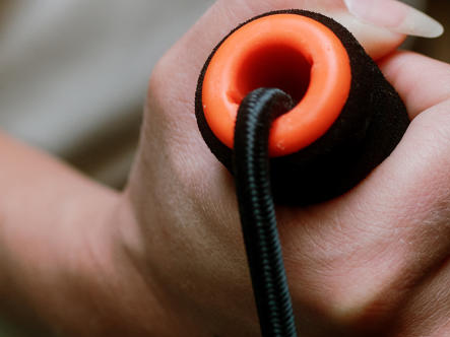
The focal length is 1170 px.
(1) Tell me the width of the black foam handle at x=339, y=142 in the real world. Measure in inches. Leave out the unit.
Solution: 1.6
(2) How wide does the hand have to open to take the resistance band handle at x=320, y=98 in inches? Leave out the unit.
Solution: 1.5
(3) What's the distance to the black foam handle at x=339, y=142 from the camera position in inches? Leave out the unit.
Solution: 9.8
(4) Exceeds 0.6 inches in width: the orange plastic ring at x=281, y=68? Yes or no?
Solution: yes
